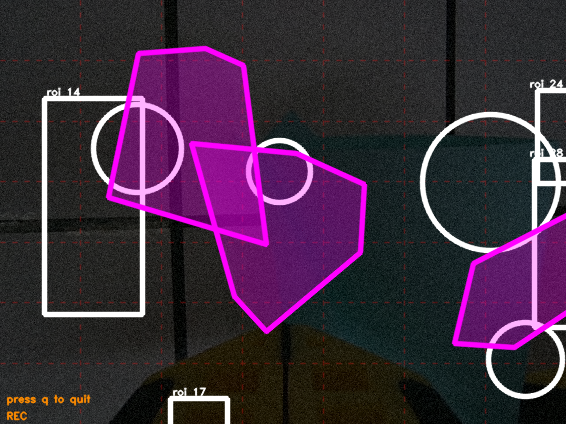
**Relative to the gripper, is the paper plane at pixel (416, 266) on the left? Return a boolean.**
false

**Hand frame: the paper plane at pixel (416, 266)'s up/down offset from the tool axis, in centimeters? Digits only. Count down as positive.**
-0.3

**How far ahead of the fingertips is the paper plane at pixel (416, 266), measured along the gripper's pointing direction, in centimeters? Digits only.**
3.0

